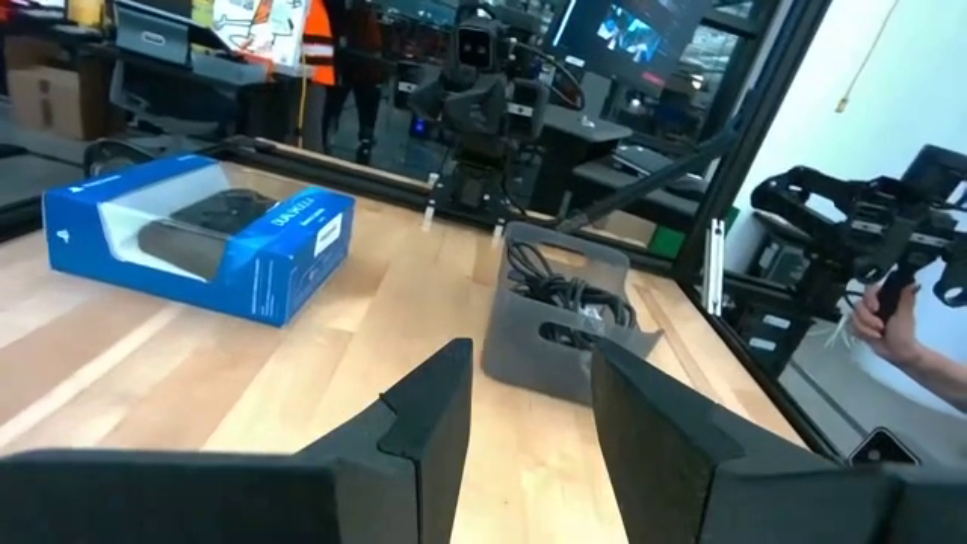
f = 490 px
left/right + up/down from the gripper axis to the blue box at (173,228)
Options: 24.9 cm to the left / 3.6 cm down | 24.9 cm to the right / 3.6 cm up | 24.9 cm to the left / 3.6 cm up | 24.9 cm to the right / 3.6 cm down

24.9 cm to the left / 3.6 cm down

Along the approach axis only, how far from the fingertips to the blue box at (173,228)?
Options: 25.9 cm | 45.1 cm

25.9 cm

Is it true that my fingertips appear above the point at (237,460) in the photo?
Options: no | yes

yes

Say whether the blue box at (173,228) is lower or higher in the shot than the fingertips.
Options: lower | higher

higher

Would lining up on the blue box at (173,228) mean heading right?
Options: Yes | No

No

